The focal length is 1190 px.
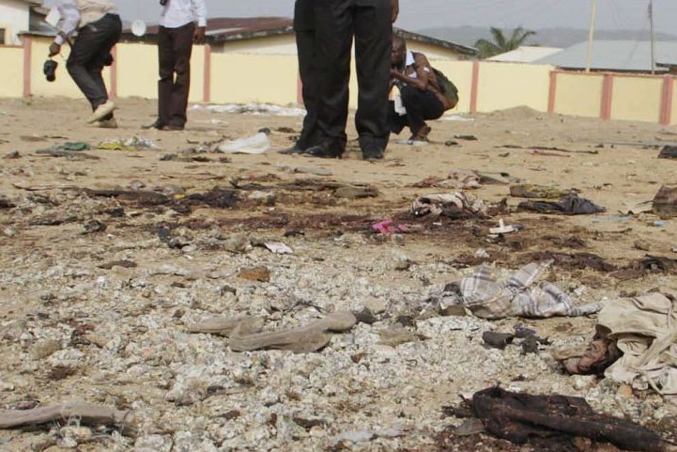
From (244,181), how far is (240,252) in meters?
2.20

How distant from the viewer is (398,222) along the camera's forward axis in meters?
5.68

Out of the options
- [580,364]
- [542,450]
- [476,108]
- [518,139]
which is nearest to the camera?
[542,450]

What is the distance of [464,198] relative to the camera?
240 inches

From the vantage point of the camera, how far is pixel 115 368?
3.52 meters

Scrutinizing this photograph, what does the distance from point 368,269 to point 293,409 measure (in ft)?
5.01

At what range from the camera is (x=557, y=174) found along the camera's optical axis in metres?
8.21

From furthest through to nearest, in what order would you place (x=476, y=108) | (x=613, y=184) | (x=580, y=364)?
(x=476, y=108)
(x=613, y=184)
(x=580, y=364)

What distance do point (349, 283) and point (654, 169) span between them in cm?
503

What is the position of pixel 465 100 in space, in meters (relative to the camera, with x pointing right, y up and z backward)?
(3.29, 3.25, -30.99)

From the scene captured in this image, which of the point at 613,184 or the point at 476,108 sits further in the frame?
the point at 476,108

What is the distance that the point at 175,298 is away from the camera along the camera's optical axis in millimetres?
4193

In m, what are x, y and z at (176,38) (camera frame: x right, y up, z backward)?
(-1.36, 1.57, -10.29)

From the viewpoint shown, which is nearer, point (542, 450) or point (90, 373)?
point (542, 450)

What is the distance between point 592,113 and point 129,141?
23118mm

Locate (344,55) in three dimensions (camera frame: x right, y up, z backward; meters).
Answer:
(0.05, 1.20, -8.55)

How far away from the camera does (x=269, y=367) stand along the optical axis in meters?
3.48

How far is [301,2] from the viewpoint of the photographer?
28.3 ft

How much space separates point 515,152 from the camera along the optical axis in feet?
32.9

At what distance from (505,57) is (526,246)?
5005 cm

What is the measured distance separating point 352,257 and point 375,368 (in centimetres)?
145

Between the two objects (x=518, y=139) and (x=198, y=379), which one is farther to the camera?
(x=518, y=139)

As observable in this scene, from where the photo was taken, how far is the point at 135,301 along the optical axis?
4172 mm
